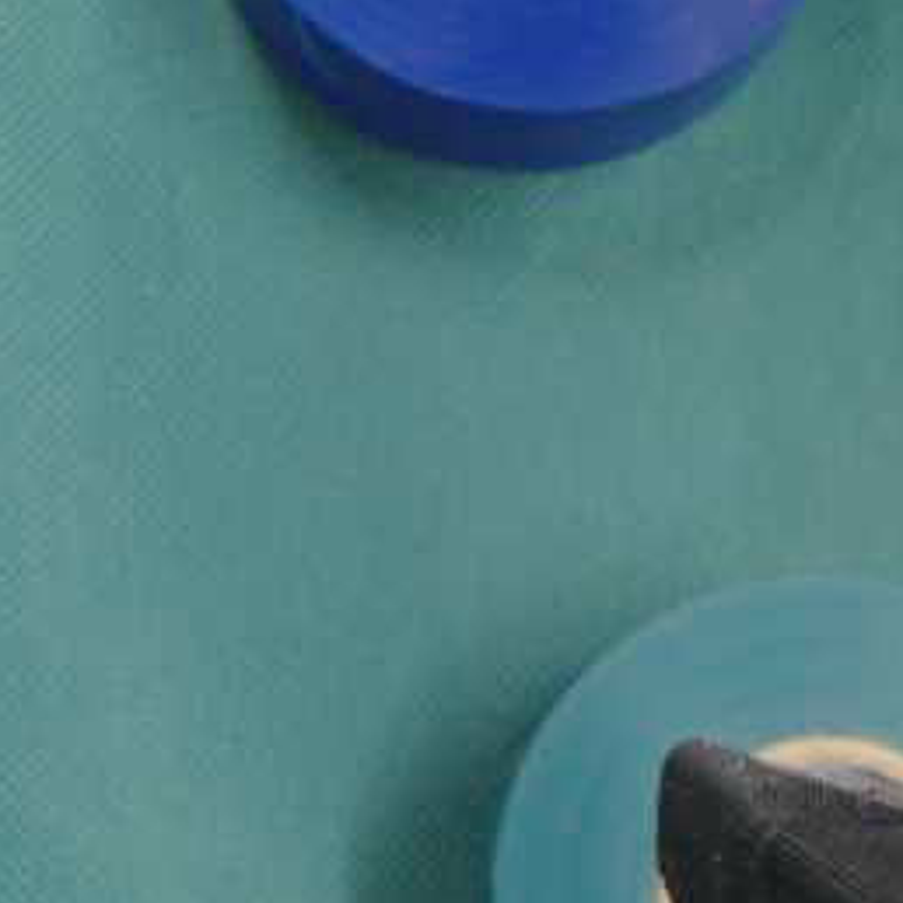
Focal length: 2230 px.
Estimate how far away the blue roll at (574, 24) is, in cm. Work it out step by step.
Actual size ≈ 6.0 cm
Opposite edges: (250, 24), (785, 24)
Apparent size = 785 − 250 = 535 px
Distance = focal length × actual size / apparent size = 2230 × 6.0 / 535 = 25.0 cm
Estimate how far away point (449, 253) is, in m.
0.257
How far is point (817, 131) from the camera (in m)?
0.261
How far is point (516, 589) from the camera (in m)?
0.251
